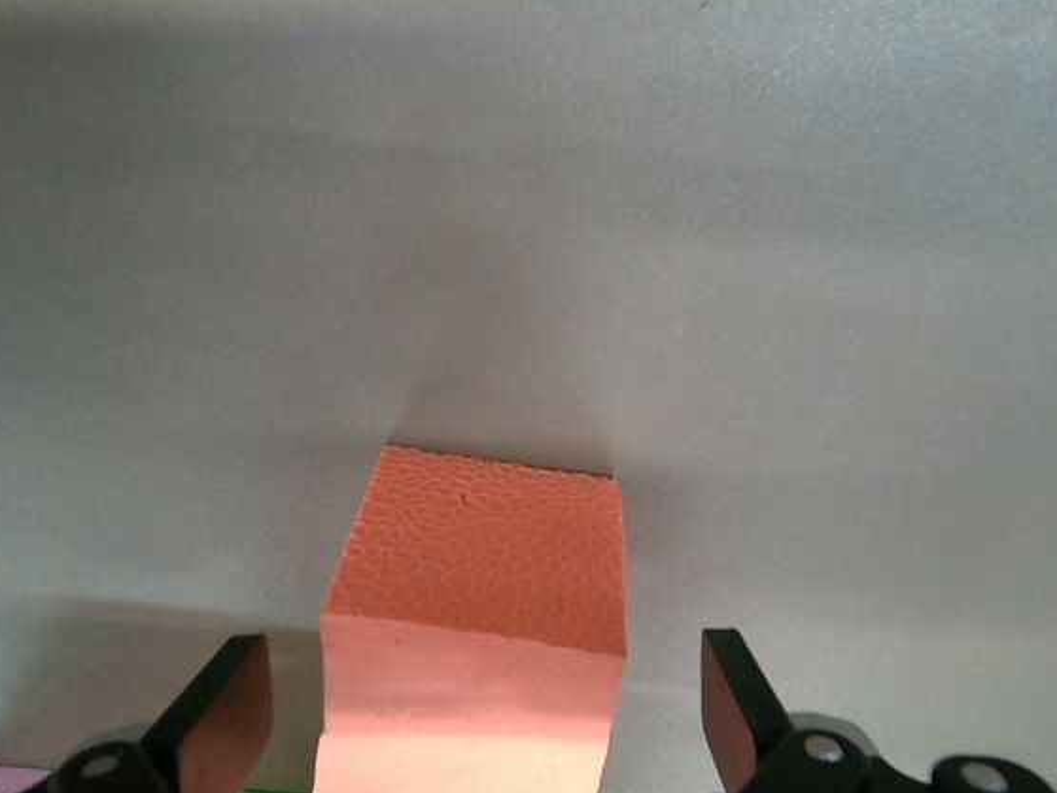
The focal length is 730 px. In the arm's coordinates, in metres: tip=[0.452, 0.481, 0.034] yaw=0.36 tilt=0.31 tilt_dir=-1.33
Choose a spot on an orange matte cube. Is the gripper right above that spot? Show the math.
Orange matte cube: at (475, 629)
Going straight down, the gripper lands at: (487, 644)
Error right in the image ≈ 0.000 m
Error up in the image ≈ 0.027 m
Image right, in the arm's axes = (cos(yaw), sin(yaw)) = (cos(0.36), sin(0.36)) = (0.936, 0.352)
Image up, in the arm's axes = (-sin(yaw), cos(yaw)) = (-0.352, 0.936)
Move = error right · image right + error up · image up = 0.000 · (0.936, 0.352) + 0.027 · (-0.352, 0.936) = (-0.010, 0.025) m
Goal = tip + move = (0.452, 0.481) + (-0.010, 0.025) = (0.442, 0.506) m
Distance to move = √((-0.010)² + 0.025²) = 0.027 m
Lined up (within 0.02 m)? 0.027 ≥ 0.02, so no
